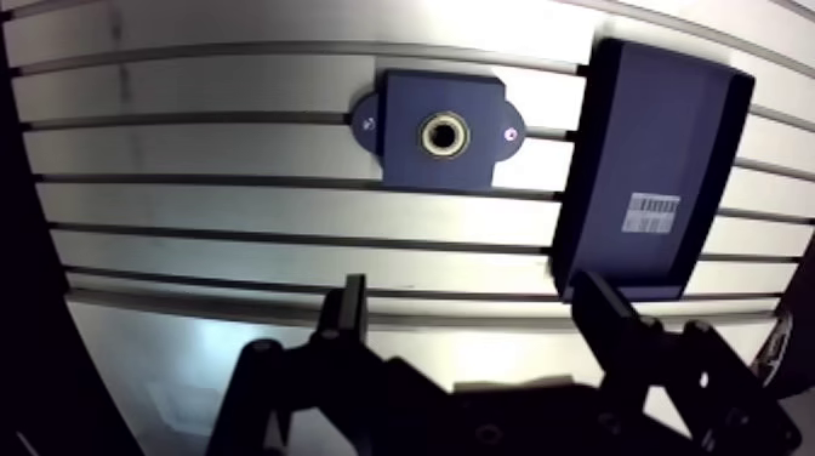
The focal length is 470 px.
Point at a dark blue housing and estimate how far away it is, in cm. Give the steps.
Location: (410, 158)
Endpoints: (350, 125), (525, 136)
Size in pixels = √((525 - 350)² + (136 - 125)²) = 175 px
Real size ≈ 12.0 cm
Depth = focal length · real size / size in pixels = 470 · 12.0 / 175 = 32.2 cm
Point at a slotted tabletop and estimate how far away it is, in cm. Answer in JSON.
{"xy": [218, 206], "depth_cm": 34.8}
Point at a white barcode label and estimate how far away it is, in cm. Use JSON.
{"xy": [650, 215], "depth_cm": 34.2}
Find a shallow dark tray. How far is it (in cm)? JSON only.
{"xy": [661, 120], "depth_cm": 29.9}
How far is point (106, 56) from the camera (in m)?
0.286
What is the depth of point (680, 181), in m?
0.324
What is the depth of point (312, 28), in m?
0.277
